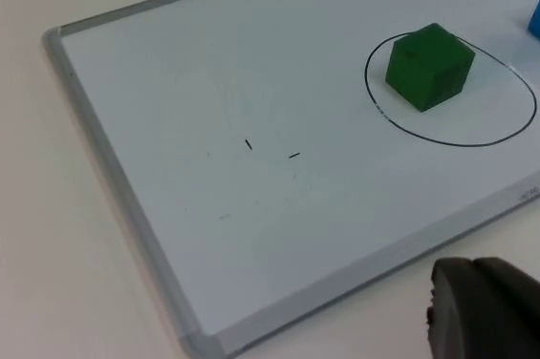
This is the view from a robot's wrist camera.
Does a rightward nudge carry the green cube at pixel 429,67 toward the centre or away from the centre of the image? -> Away from the centre
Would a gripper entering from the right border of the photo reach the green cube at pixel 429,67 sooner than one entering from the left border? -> Yes
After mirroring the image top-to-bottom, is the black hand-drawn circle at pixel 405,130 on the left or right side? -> Right
